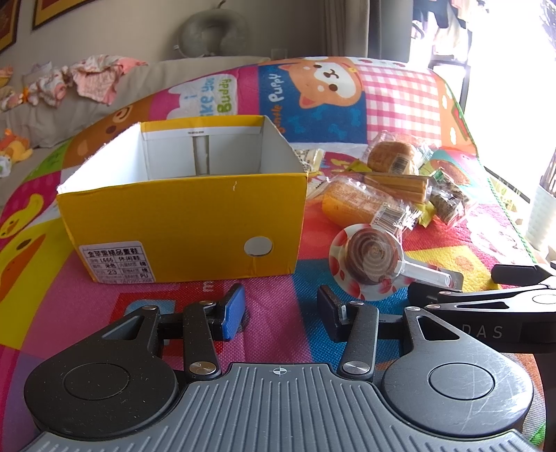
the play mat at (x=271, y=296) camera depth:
17.0 centimetres.
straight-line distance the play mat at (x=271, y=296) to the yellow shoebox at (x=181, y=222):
7.6 centimetres.
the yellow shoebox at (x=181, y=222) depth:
13.8 centimetres.
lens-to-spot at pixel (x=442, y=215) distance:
25.1 centimetres.
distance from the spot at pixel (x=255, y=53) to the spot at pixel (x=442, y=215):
118.1 centimetres.
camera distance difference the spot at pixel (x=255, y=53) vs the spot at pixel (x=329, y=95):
61.2 centimetres.
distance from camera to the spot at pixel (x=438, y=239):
23.6 centimetres.
